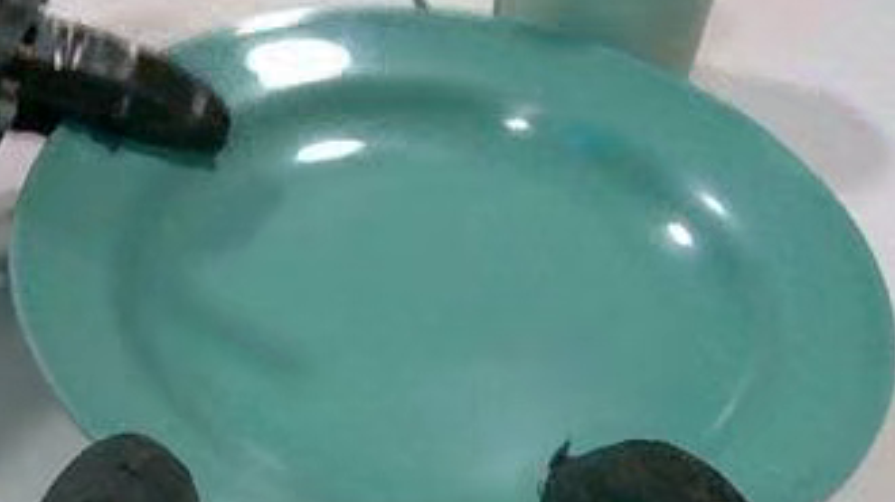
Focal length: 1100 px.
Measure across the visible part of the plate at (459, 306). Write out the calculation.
True size ~ 22.2 cm
Endpoints: (23, 197), (883, 413)
Size in pixels = sqrt((883 - 23)**2 + (413 - 197)**2) = 887 px
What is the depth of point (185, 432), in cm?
26.1
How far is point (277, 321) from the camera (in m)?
0.311
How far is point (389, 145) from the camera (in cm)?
36.4
